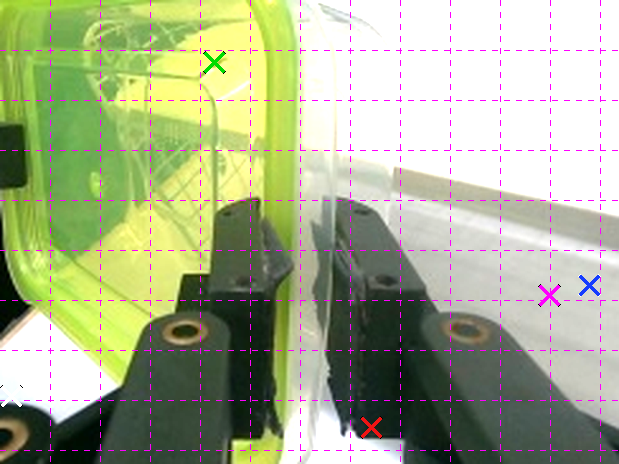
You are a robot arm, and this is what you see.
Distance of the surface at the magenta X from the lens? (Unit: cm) 37.0
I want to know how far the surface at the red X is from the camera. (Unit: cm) 7.8
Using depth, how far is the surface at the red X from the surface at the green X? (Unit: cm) 11.8
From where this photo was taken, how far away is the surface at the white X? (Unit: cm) 46.3
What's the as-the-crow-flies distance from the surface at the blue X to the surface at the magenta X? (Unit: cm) 2.4
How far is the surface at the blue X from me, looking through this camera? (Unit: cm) 36.7
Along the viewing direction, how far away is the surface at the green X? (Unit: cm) 16.0
